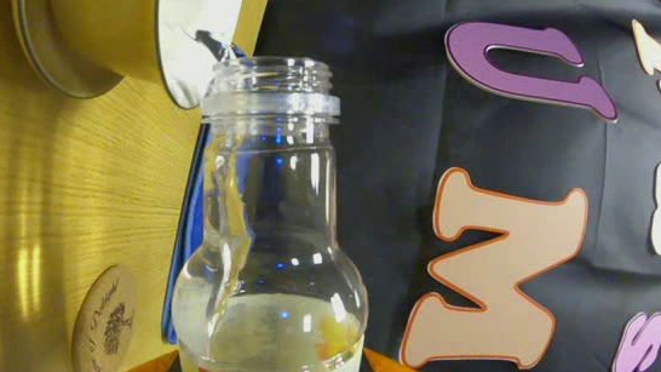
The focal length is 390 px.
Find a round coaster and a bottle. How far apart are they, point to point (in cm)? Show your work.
Round coaster: pixel (107, 314), depth ~ 24.5 cm
Bottle: pixel (268, 308), depth ~ 9.5 cm
Offset across the image ~ 13.8 cm
Depth offset = 24.5 - 9.5 = 15.0 cm
Distance = sqrt(offset across the image**2 + depth offset**2) = sqrt(13.8**2 + 15.0**2) = 20.4 cm
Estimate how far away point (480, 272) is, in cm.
56.5
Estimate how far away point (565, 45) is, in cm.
58.4
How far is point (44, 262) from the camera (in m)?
0.170
